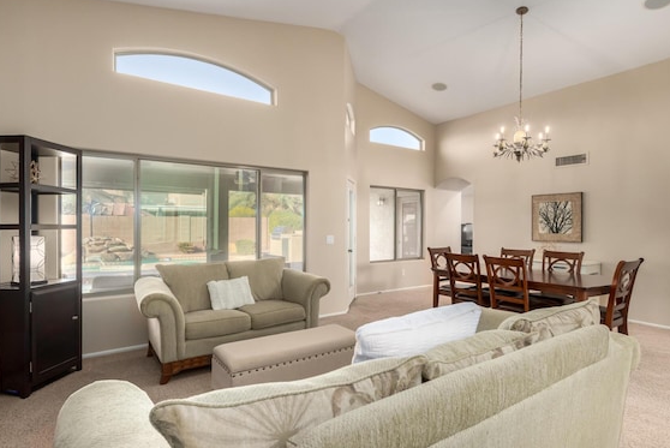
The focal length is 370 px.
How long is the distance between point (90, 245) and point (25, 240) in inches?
37.1

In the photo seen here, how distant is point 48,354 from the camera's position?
314 centimetres

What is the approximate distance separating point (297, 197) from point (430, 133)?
4.00m

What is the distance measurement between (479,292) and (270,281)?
7.81 feet

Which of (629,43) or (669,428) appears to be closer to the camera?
(669,428)

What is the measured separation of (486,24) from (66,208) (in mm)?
5123

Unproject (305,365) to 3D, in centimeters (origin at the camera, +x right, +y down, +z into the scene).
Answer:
(-21, 105, 276)

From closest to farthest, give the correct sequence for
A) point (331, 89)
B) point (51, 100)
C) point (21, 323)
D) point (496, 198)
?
point (21, 323) < point (51, 100) < point (331, 89) < point (496, 198)

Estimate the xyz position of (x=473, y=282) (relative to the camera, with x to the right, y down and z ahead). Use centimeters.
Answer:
(161, 68, 422)

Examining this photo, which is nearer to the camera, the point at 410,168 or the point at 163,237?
the point at 163,237

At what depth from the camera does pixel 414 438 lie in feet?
2.98

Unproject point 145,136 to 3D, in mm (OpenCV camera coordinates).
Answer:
(-2029, -943, 4084)

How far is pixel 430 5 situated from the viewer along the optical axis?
4.25 metres

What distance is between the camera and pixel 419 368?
42.4 inches

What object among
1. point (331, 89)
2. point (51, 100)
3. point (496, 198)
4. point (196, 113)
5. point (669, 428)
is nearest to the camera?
point (669, 428)

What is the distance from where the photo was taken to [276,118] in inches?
192

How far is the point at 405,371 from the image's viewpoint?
105 cm

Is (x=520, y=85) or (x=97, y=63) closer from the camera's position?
(x=97, y=63)

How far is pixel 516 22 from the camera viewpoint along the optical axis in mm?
4325

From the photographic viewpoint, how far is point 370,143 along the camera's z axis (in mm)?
6911

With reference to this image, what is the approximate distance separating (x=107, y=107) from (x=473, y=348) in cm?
419

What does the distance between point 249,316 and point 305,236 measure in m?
1.80

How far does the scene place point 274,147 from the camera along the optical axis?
16.0 ft
